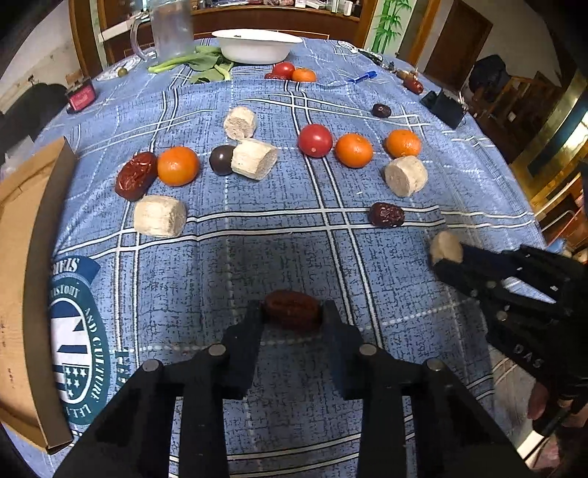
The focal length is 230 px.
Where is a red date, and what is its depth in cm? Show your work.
Pixel: (292, 308)
Endpoints: (288, 329), (297, 291)
Span in pixels = √((297 − 288)² + (329 − 291)²) = 39 px
Physical span ≈ 2.1 cm
Distance = focal length × physical span ÷ span in pixels = 230 × 2.1 ÷ 39 = 12.4 cm
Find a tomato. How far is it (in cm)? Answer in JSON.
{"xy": [315, 140], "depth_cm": 17.0}
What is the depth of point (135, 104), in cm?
18.7
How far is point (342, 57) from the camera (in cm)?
34.2
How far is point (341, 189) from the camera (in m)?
0.174
